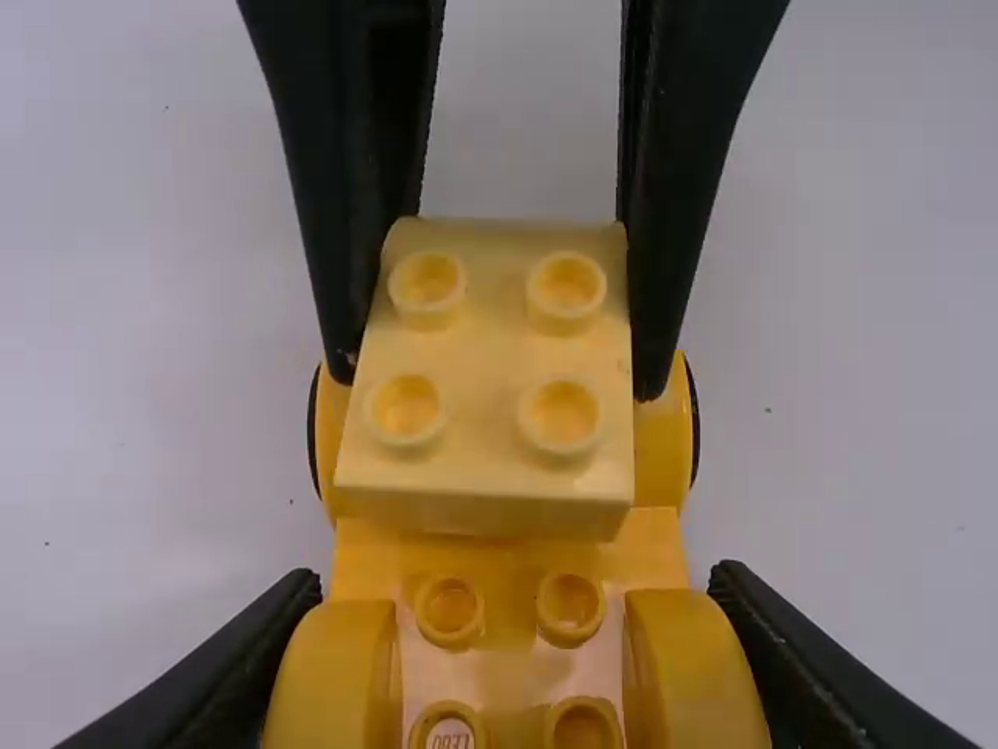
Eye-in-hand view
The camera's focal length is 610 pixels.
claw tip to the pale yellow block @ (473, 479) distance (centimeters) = 3.6
